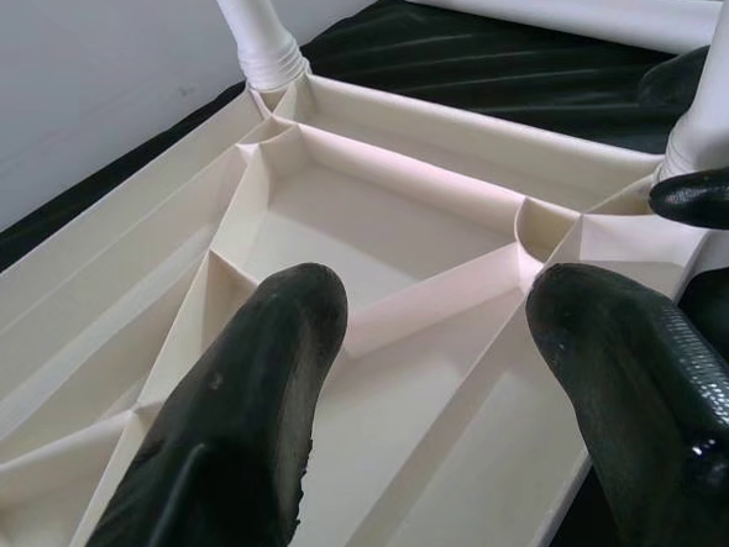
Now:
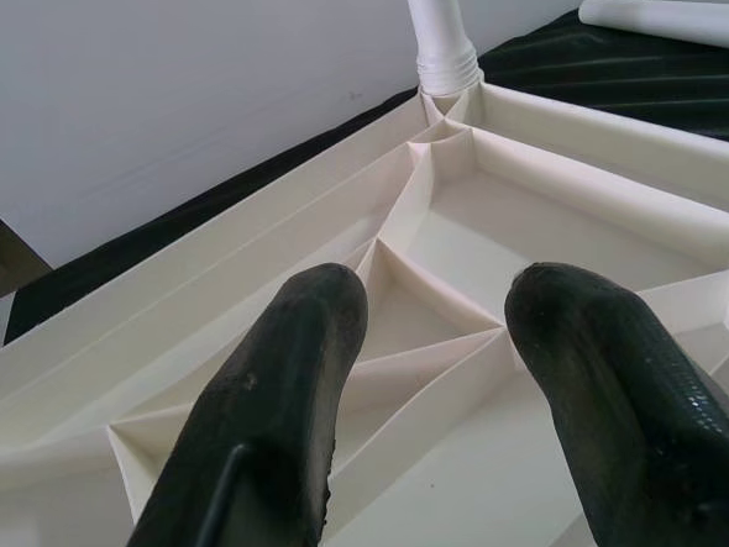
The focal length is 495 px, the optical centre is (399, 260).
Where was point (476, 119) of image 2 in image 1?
[307, 110]
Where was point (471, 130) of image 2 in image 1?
[297, 126]
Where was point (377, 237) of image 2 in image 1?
[209, 249]
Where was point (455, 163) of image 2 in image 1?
[287, 160]
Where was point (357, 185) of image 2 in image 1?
[191, 194]
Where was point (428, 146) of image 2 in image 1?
[256, 146]
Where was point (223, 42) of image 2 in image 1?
[12, 47]
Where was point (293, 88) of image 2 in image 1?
[111, 91]
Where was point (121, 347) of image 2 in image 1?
out of view
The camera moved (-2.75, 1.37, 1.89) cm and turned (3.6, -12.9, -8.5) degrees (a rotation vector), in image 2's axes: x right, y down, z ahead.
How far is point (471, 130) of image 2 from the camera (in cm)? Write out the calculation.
Match in image 1: (297, 126)
Lens distortion: small
Corrected for the turn = (297, 126) rotated by (-3.6, 12.9, 8.5) degrees = (428, 156)
Parallax in x = 428 - 471 = -43 px
Pixels from centre = 428 - 399 = 29 px
Depth = (focal length * move right - pixels from centre * move ahead) / parallax = (495 * (-2.75) - 29 * 1.89) / (-43) = (-1361.25 - 54.81) / (-43) = -1416.06 / (-43) = 32.9 cm
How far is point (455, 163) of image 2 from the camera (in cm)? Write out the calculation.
Match in image 1: (287, 160)
Lens distortion: small
Corrected for the turn = (287, 160) rotated by (-3.6, 12.9, 8.5) degrees = (414, 187)
Parallax in x = 414 - 455 = -41 px
Pixels from centre = 414 - 399 = 15 px
Depth = (focal length * move right - pixels from centre * move ahead) / parallax = (495 * (-2.75) - 15 * 1.89) / (-41) = (-1361.25 - 28.35) / (-41) = -1389.6 / (-41) = 33.9 cm
